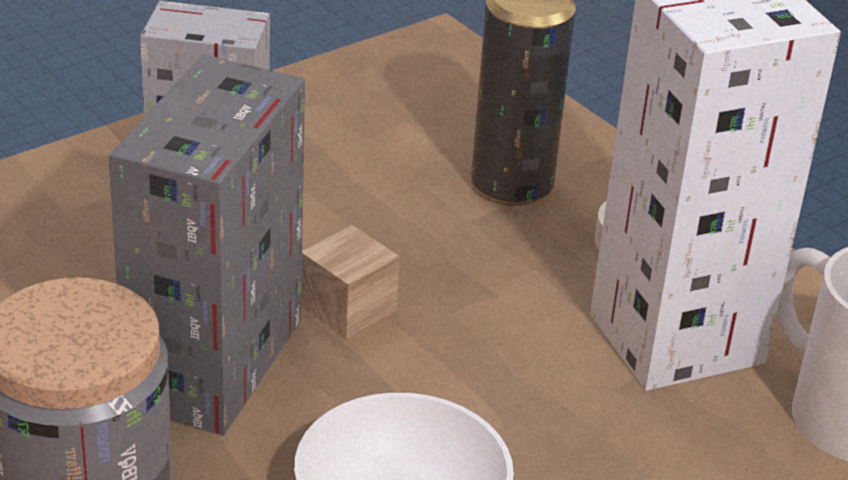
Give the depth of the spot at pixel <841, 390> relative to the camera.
888 millimetres
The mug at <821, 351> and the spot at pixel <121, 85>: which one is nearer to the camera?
The mug at <821, 351>
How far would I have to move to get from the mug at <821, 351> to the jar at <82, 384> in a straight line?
376 millimetres
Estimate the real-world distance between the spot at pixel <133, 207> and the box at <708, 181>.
285 millimetres
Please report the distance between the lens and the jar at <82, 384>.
775 millimetres
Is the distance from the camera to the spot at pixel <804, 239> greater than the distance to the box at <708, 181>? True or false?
True
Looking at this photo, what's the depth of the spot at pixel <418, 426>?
887 millimetres
